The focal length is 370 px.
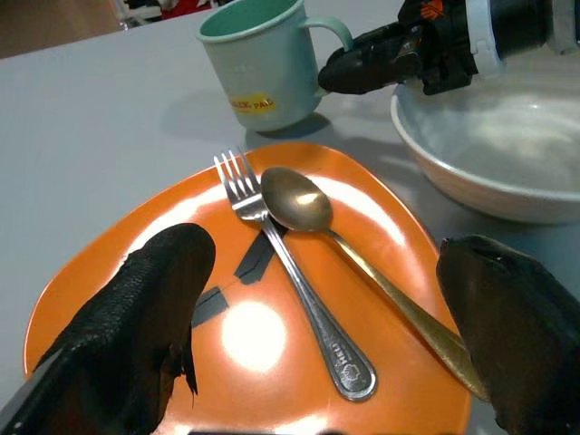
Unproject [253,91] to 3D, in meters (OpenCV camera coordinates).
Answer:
(-0.029, -0.092, 0.263)

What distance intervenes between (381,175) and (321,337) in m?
0.132

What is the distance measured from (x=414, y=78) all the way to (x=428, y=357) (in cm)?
16.4

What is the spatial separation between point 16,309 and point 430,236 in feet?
0.837

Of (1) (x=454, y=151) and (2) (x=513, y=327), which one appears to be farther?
(1) (x=454, y=151)

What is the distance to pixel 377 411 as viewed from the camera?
0.156 meters

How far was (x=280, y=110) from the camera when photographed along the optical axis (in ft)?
0.899

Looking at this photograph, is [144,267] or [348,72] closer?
[144,267]

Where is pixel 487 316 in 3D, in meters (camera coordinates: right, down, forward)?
(0.041, 0.021, 0.078)

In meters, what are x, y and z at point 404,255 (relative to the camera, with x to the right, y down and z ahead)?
(0.062, 0.020, 0.206)

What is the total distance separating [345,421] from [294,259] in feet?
0.291

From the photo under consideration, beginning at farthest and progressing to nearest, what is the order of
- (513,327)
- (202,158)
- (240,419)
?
(202,158) > (240,419) > (513,327)

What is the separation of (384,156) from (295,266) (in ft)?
0.406

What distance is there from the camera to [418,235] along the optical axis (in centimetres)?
21.0

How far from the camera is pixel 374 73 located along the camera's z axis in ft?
0.720

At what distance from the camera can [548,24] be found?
0.575 ft

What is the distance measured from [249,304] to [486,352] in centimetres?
14.0

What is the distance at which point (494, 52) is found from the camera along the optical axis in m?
0.184

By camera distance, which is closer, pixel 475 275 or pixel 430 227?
pixel 475 275

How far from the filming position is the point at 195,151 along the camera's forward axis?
31.2 cm

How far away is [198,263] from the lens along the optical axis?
0.091 metres

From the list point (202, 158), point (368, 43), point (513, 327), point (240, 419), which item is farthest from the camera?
point (202, 158)

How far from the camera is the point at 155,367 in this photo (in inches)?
2.67
